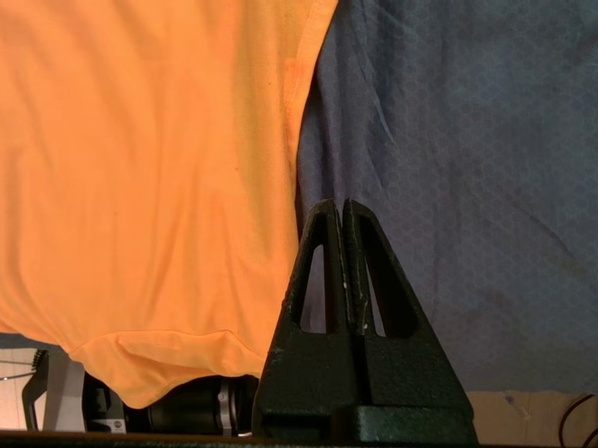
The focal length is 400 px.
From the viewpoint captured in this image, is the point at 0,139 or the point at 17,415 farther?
the point at 17,415

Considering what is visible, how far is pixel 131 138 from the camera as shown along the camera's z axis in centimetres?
27.7

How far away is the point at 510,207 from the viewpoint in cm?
25.2

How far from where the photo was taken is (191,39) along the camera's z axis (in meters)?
0.26

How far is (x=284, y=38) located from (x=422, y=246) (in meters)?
0.15

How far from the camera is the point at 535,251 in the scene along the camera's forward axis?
0.26 m

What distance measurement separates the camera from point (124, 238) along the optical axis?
292mm

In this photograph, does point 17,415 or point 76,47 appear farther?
point 17,415

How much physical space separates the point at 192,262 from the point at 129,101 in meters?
0.12

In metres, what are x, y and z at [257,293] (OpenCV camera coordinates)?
(-0.028, 0.047, 0.271)

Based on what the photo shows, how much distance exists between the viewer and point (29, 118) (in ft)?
0.93

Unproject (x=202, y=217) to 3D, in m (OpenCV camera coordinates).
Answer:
(-0.065, -0.004, 0.271)

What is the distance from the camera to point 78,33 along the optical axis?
27.2cm

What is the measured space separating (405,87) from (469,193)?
0.255 feet

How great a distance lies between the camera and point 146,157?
27.8 cm

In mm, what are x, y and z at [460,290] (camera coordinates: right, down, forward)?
(106, 44, 263)

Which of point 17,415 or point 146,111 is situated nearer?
point 146,111

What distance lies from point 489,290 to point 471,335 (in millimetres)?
35

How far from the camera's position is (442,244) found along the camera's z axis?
0.26 m

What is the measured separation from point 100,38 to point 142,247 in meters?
0.14

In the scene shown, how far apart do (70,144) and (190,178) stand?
0.306 feet

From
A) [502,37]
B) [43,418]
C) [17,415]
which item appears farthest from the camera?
[17,415]

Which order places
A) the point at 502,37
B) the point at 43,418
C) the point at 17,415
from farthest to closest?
1. the point at 17,415
2. the point at 43,418
3. the point at 502,37
